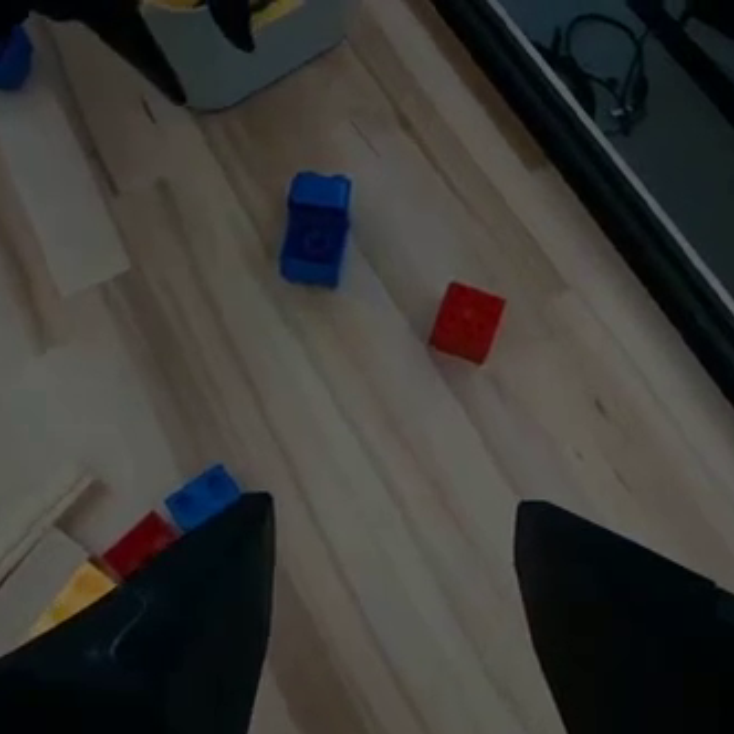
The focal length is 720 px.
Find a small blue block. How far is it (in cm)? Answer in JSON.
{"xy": [317, 224], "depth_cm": 38.5}
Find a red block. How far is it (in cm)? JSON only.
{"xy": [469, 312], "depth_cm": 37.3}
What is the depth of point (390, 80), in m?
0.45
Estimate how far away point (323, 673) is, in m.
0.33
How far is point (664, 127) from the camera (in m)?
1.51
